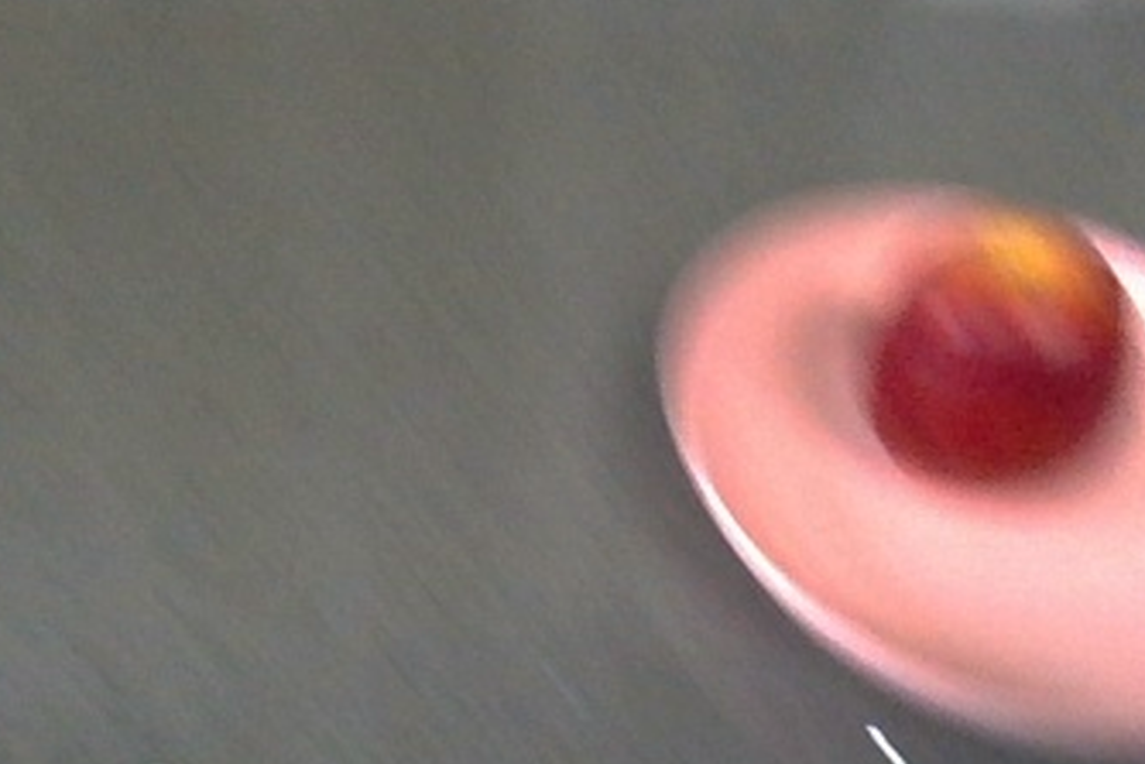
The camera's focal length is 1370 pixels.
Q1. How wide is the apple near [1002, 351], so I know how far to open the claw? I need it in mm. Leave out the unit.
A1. 69

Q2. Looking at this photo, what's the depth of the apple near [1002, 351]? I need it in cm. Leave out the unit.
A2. 37.4

